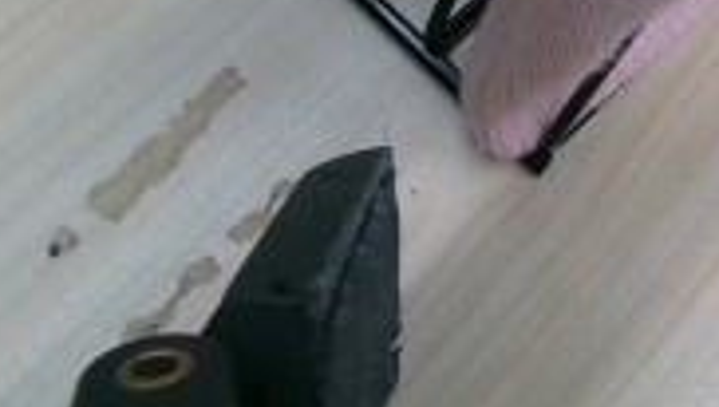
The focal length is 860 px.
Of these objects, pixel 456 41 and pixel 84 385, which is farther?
pixel 456 41

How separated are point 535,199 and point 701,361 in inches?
1.81

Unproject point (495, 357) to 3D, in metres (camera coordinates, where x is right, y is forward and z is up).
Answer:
(0.027, 0.167, -0.030)

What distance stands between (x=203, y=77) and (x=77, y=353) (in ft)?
0.194

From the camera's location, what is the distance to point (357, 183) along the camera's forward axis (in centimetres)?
9.7

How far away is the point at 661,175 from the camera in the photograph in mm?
170

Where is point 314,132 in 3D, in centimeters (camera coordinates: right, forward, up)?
(-0.8, 18.0, 1.5)

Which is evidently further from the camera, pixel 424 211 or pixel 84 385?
pixel 424 211

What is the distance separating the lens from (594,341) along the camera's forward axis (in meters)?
0.165

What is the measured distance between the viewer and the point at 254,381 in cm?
7.6

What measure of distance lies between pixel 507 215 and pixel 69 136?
9.0 centimetres

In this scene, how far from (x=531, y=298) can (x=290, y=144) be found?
58 millimetres

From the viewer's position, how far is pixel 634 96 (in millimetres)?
175

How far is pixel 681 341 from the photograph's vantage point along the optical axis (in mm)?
163

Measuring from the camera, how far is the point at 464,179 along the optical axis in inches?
6.88

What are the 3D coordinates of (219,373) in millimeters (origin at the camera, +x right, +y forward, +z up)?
(-11, 72, -13)

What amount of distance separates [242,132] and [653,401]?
9.8 centimetres

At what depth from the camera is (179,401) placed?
69 mm

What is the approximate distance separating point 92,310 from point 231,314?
4.28 inches

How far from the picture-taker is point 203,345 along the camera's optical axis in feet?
0.247
